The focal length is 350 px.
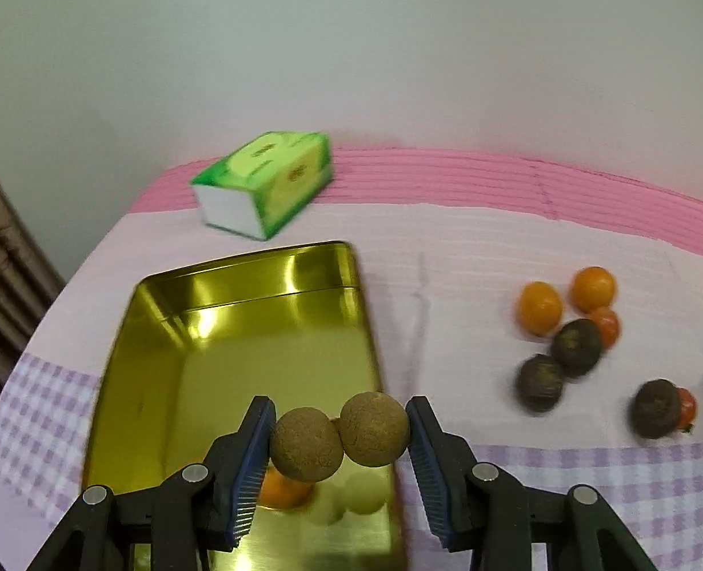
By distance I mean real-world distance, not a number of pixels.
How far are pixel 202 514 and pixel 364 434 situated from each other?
0.179ft

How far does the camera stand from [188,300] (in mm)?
265

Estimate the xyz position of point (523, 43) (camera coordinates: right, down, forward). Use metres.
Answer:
(0.210, -0.301, 0.320)

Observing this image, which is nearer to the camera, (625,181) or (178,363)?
(178,363)

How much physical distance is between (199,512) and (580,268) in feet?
1.092

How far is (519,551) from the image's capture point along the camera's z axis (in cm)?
4.6

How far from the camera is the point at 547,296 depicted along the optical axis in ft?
0.713

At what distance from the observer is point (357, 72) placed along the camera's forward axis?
396 mm

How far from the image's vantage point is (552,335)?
0.229 m

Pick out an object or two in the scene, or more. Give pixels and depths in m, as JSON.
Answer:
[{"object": "orange fruit", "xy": [283, 490], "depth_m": 0.153}, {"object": "gold tray", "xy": [160, 327], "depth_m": 0.260}, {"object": "green tissue pack", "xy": [266, 182], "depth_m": 0.309}]

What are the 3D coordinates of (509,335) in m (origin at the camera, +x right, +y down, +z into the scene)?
(0.114, 0.034, 0.234)

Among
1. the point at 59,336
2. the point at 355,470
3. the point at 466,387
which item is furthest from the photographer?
the point at 59,336

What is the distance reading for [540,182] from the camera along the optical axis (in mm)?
378

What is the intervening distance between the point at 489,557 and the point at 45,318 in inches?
18.16

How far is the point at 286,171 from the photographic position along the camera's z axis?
1.083ft

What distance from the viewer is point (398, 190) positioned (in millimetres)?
380

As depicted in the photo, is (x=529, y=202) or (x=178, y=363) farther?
(x=529, y=202)

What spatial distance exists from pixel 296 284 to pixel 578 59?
1.447 feet
